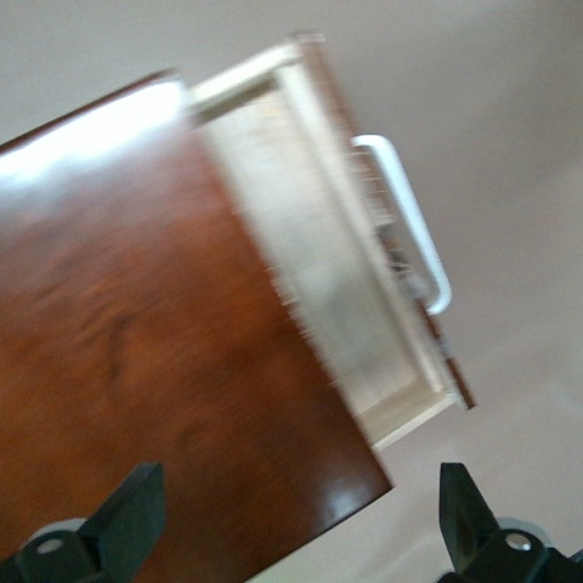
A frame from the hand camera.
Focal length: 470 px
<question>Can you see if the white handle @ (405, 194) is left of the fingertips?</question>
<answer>no</answer>
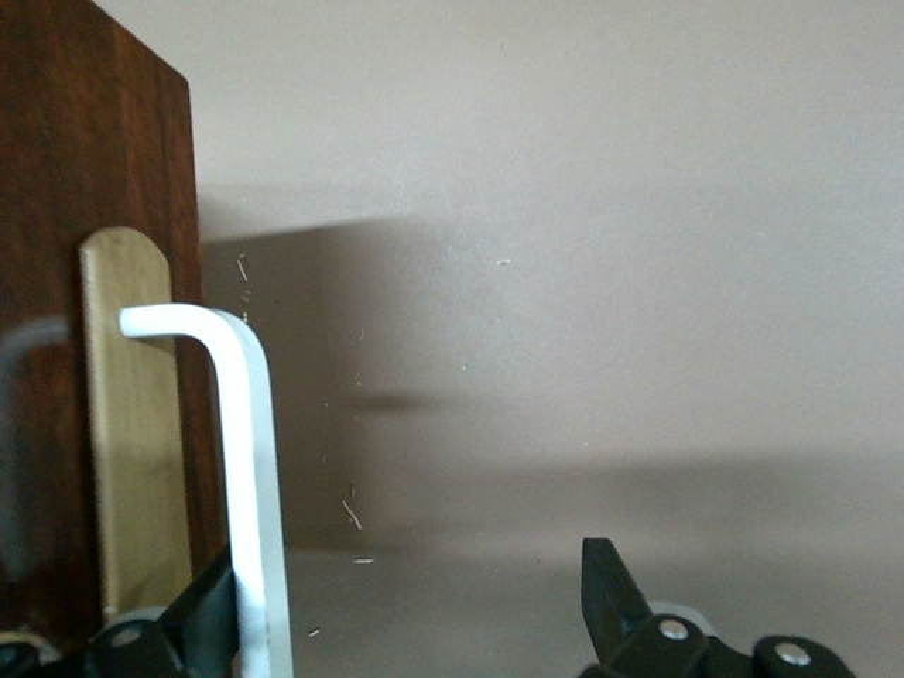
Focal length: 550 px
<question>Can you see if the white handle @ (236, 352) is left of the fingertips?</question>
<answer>yes</answer>
